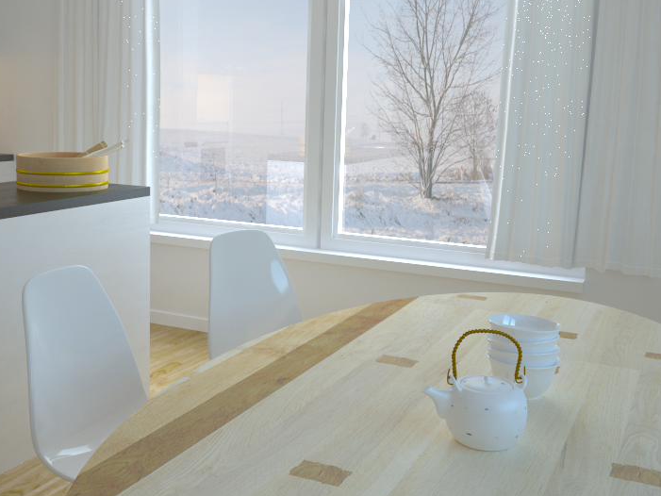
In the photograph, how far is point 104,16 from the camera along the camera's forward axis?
4653 millimetres

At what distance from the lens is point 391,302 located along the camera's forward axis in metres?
2.60

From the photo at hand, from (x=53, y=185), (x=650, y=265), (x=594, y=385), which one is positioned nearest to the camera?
(x=594, y=385)

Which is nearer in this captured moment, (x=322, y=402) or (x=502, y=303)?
(x=322, y=402)

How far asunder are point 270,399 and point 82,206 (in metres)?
1.73

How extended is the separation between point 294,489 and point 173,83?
12.3ft

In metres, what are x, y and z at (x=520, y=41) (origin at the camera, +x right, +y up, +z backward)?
(0.86, 0.94, -3.81)

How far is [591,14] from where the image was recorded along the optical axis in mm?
3644

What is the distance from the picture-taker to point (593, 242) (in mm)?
3793

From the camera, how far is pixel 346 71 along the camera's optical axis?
4.32m

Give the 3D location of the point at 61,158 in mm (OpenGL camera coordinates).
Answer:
(-1071, 354, -3253)

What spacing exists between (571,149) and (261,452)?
2.68m

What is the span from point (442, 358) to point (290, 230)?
2589mm

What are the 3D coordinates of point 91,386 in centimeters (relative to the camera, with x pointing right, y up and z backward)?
(-62, -36, -215)

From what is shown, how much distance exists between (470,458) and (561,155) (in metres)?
2.52

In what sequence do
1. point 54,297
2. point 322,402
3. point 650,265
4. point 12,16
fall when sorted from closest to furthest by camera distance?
1. point 322,402
2. point 54,297
3. point 650,265
4. point 12,16

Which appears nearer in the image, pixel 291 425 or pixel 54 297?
pixel 291 425

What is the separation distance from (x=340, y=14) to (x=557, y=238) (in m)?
1.57

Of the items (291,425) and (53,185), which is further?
(53,185)

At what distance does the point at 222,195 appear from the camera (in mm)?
4731

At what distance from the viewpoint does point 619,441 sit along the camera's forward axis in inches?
63.0

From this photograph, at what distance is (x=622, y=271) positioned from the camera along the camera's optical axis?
12.3ft

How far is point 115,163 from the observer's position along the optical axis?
15.6 feet
